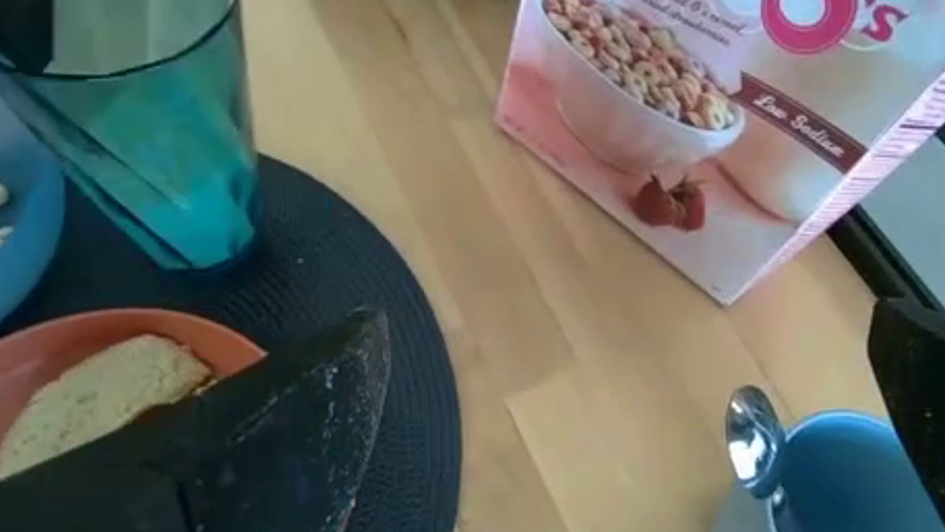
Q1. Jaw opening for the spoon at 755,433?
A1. 1.9 centimeters

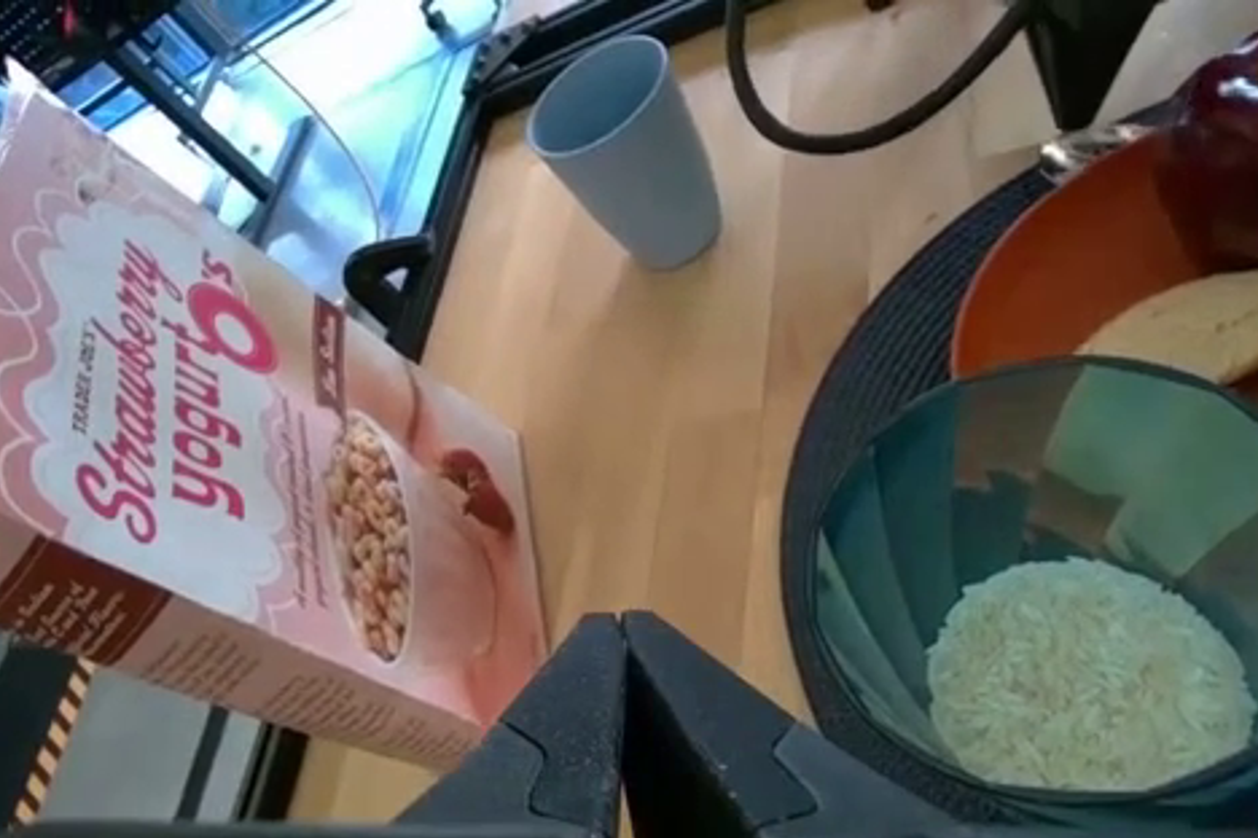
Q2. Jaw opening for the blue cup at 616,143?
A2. 6.5 centimeters

